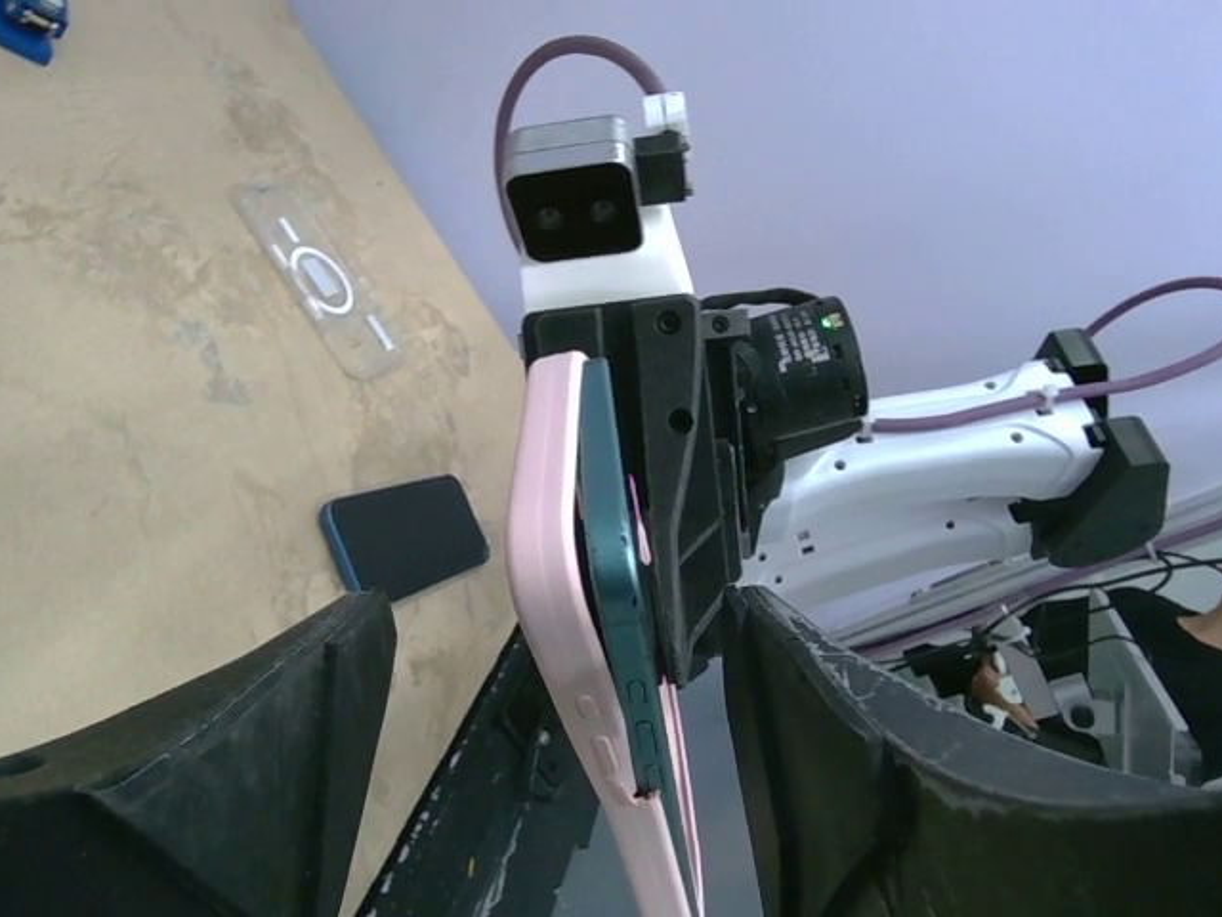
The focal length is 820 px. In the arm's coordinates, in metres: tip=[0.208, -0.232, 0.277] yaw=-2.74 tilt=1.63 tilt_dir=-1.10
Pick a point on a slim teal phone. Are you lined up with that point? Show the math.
Slim teal phone: pixel (619, 575)
Spot straight below the gripper: (559, 605)
Gap right in the image ≈ -0.004 m
Gap up in the image ≈ -0.004 m
Image right, in the arm's axes = (cos(yaw), sin(yaw)) = (cos(-2.74), sin(-2.74)) = (-0.920, -0.391)
Image up, in the arm's axes = (-sin(yaw), cos(yaw)) = (0.391, -0.920)
Move = gap right · image right + gap up · image up = -0.004 · (-0.920, -0.391) + (-0.004) · (0.391, -0.920) = (0.002, 0.005) m
Target = tip + move = (0.208, -0.232) + (0.002, 0.005) = (0.210, -0.227) m
Distance to move = √(0.002² + 0.005²) = 0.005 m
Lined up (within 0.02 m)? 0.005 < 0.02, so yes
